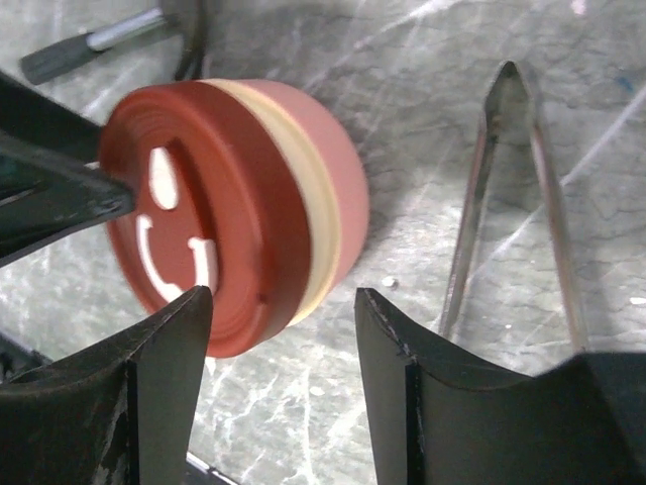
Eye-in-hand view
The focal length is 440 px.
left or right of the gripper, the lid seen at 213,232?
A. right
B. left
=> B
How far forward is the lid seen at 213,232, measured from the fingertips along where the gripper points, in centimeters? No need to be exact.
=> 3 cm.
